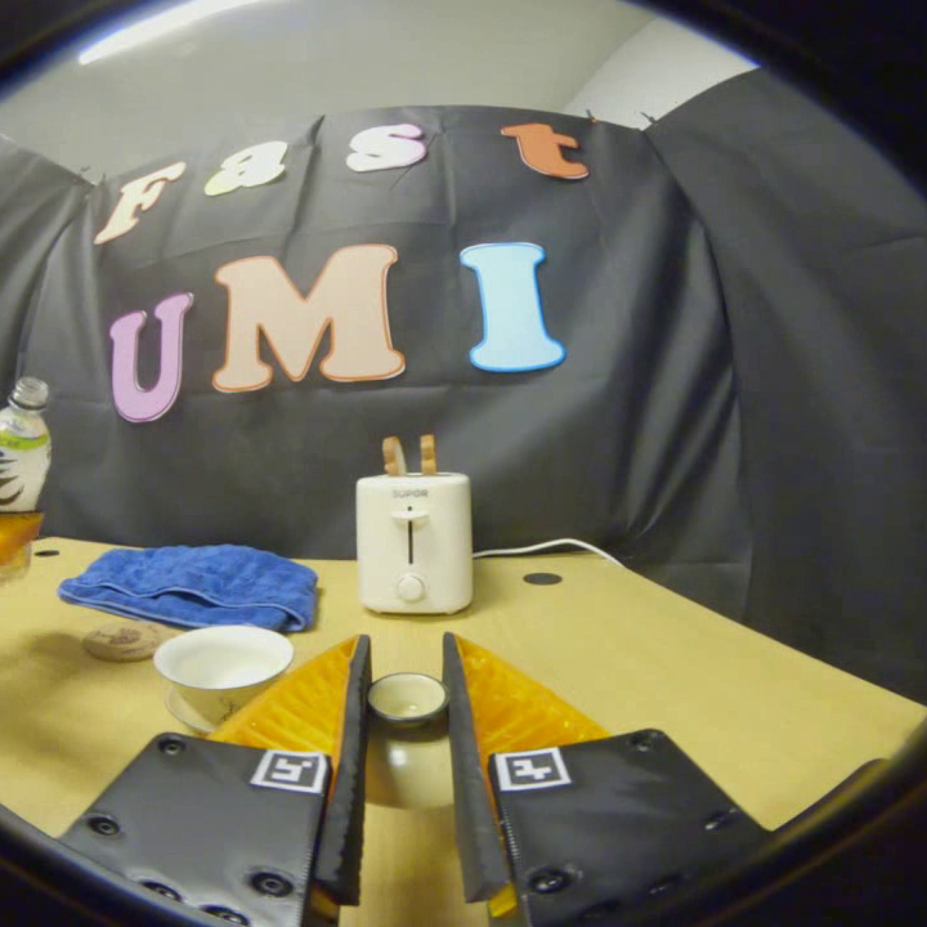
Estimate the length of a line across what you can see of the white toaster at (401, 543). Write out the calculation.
Physical span ≈ 13.6 cm
Edges: (356, 545), (470, 542)
Apparent span = sqrt((470 - 356)^2 + (545 - 542)^2) = 114 px
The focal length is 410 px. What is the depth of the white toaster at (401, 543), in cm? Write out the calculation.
Distance = focal length * physical span / apparent span = 410 * 13.6 / 114 = 48.9 cm
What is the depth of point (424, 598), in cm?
46.5
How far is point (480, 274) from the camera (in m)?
0.749
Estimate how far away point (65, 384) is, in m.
0.766
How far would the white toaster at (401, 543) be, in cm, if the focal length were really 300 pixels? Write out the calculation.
Distance = focal length * physical span / apparent span = 300 * 13.6 / 114 = 35.8 cm
